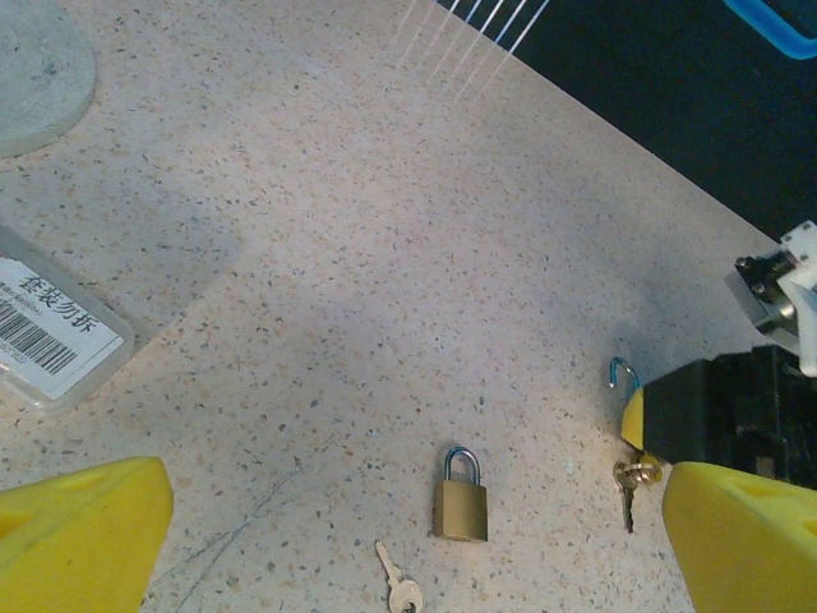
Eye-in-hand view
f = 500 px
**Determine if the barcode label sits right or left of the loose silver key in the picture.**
left

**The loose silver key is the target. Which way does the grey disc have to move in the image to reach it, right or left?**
right

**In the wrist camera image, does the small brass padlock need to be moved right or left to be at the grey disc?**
left

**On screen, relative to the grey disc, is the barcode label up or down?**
down

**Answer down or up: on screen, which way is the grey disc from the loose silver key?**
up

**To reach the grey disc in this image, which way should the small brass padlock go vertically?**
up

